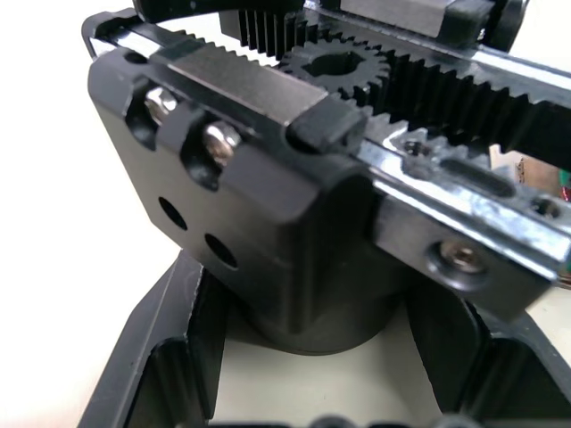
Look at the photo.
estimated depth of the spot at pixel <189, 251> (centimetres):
6
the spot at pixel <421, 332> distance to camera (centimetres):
8
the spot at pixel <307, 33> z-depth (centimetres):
6
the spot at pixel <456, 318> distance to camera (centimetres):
6
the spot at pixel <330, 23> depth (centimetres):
6
